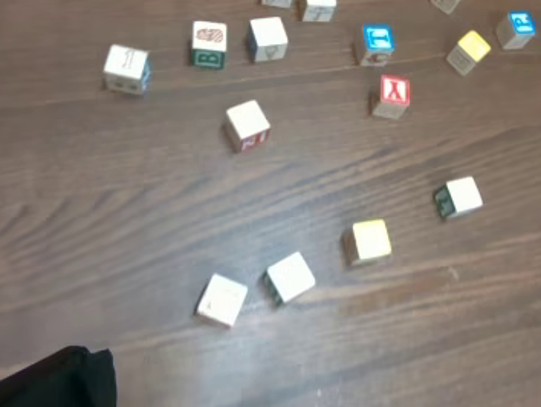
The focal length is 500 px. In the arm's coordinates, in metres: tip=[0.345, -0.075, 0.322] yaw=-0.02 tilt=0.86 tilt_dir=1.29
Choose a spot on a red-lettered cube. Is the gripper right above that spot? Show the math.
Red-lettered cube: at (391, 104)
Spot straight below the gripper: (220, 385)
Error right in the image ≈ 0.139 m
Error up in the image ≈ 0.262 m
Image right, in the arm's axes = (cos(yaw), sin(yaw)) = (cos(-0.02), sin(-0.02)) = (1.000, -0.020)
Image up, in the arm's axes = (-sin(yaw), cos(yaw)) = (0.020, 1.000)
Move = error right × image right + error up × image up = 0.139 × (1.000, -0.020) + 0.262 × (0.020, 1.000) = (0.144, 0.259) m
Goal = tip + move = (0.345, -0.075) + (0.144, 0.259) = (0.489, 0.184) m
Length of the move = √(0.144² + 0.259²) = 0.296 m
Lined up (within 0.02 m)? 0.296 ≥ 0.02, so no
